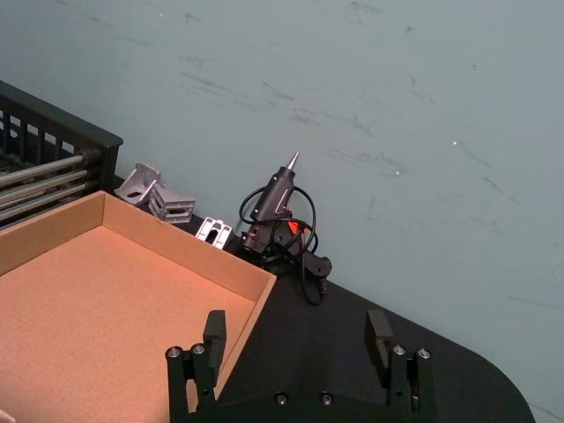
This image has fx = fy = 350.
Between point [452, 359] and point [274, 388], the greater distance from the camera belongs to point [452, 359].
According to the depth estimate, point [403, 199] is 38.4 cm from the camera.
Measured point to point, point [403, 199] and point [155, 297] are 27.3 cm apart.
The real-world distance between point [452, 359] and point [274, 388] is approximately 22.3 cm.
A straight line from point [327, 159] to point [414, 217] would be 11.7 cm long.
